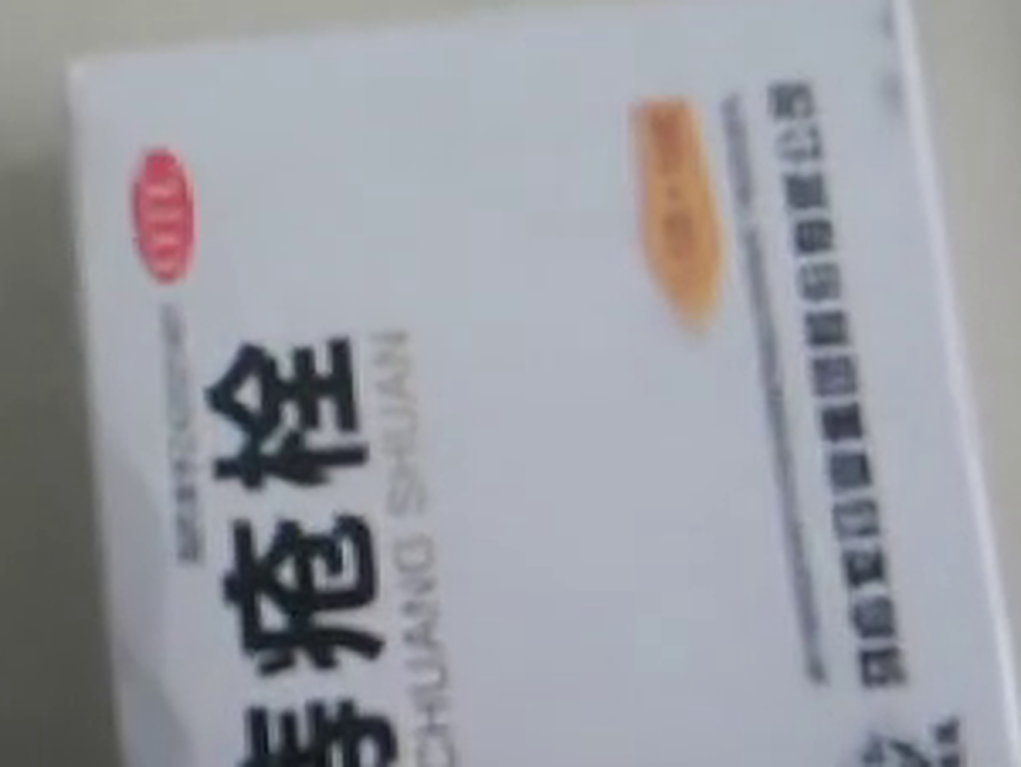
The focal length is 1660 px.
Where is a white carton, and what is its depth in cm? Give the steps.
Pixel: (557, 660)
Endpoints: (120, 699), (1005, 623)
Apparent size = √((1005 − 120)² + (699 − 623)²) = 888 px
Actual size ≈ 5.1 cm
Distance from the camera = focal length × actual size / apparent size = 1660 × 5.1 / 888 = 9.5 cm
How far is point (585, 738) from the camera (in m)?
0.096
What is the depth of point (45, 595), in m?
0.136
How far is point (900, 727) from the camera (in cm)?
9.7
